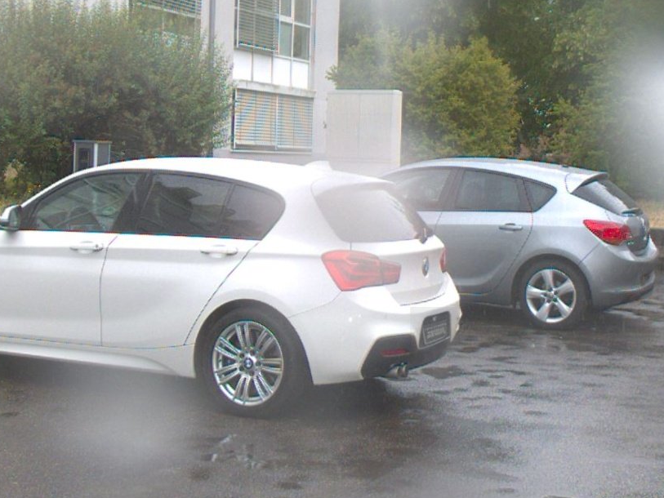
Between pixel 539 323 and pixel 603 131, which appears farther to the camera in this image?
pixel 603 131

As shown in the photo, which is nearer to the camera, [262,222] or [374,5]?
[262,222]

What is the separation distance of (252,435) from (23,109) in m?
8.33

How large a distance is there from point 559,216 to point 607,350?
151cm

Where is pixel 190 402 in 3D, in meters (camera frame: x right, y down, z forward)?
(-0.85, 0.87, 7.96)

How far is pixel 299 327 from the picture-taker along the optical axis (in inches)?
300

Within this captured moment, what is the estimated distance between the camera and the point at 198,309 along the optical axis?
25.7ft

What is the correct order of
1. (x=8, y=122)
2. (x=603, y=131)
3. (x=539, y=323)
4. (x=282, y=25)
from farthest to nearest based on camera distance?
(x=282, y=25), (x=603, y=131), (x=8, y=122), (x=539, y=323)

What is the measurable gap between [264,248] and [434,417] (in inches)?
54.4

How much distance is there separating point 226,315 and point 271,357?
1.37 feet

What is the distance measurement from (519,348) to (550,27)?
34.1 metres

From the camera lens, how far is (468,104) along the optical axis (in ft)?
89.6

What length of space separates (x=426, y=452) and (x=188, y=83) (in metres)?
9.60

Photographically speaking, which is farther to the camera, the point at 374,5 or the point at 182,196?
the point at 374,5

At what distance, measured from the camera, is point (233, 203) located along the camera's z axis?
305 inches

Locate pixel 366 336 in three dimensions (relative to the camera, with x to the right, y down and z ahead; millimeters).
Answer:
(194, 473, 7519)

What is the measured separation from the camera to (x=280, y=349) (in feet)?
25.9

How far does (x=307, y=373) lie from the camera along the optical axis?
769 cm

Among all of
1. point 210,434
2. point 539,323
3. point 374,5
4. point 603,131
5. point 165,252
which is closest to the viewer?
point 210,434

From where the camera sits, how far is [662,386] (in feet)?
29.8

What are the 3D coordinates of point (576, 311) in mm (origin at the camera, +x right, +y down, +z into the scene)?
(2237, 540, 12166)

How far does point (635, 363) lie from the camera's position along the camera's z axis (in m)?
10.1

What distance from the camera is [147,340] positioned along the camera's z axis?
802 cm
